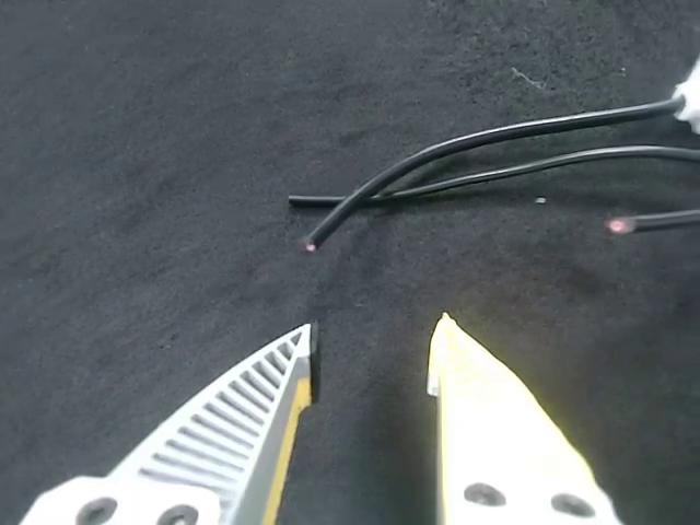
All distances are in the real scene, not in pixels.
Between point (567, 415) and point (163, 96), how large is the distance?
6.98 inches

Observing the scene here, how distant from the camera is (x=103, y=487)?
0.240 feet

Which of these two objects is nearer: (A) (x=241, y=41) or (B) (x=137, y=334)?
(B) (x=137, y=334)

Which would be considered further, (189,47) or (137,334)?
(189,47)

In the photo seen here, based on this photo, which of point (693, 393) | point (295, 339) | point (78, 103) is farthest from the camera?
point (78, 103)

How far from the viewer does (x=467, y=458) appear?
0.270 feet

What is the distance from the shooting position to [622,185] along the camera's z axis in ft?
0.538

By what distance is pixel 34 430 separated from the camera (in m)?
0.160

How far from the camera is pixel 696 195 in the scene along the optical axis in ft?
0.527

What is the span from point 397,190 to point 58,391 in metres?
0.130

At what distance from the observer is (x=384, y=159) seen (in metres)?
0.175

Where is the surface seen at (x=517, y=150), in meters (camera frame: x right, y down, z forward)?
(0.062, -0.036, 0.171)

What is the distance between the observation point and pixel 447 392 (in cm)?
10.2

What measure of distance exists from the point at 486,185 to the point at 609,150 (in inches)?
1.61

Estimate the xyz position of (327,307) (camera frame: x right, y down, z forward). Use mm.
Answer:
(-3, 17, 162)

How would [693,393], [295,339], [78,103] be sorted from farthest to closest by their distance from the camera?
[78,103] → [693,393] → [295,339]

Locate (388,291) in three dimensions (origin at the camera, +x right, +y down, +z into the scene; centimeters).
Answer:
(1.6, 1.1, 16.1)

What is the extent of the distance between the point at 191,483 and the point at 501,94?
15.8 cm

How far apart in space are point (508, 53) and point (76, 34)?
17.1 centimetres

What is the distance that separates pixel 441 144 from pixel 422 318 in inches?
2.38

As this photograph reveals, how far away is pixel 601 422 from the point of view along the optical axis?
0.475 feet

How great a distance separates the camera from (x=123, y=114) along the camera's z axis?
19.0 centimetres

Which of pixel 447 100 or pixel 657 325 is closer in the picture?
pixel 657 325
